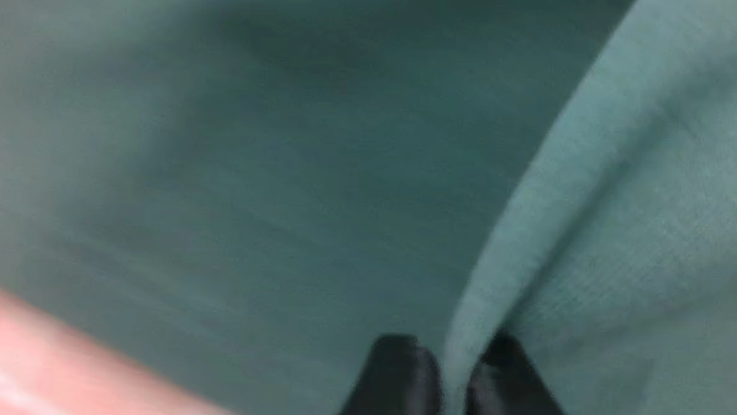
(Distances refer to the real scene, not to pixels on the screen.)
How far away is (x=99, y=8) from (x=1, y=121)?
0.034m

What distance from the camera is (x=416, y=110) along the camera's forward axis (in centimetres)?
20.5

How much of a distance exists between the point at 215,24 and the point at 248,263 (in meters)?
0.049

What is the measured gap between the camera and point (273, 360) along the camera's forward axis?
0.765 feet

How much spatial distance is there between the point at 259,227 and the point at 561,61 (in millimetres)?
68

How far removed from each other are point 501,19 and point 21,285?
11.7 cm

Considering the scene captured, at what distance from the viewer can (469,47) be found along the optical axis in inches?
7.81

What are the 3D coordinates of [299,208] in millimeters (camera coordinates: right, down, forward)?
(-13, 0, 218)

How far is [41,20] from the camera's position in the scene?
21.3 cm

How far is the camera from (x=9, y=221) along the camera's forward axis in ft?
0.767

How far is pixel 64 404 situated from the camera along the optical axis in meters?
0.249

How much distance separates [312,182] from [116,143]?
0.040 metres

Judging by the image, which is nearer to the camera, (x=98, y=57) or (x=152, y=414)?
(x=98, y=57)

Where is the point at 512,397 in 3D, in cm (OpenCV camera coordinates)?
(1.3, 1.7, 10.0)

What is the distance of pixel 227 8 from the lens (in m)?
0.204

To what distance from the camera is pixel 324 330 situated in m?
0.228

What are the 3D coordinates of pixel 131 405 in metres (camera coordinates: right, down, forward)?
(-0.051, 0.042, 0.245)

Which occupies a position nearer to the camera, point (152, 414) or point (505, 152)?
point (505, 152)

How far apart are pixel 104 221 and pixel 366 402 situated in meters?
0.140

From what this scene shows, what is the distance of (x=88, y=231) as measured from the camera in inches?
9.06
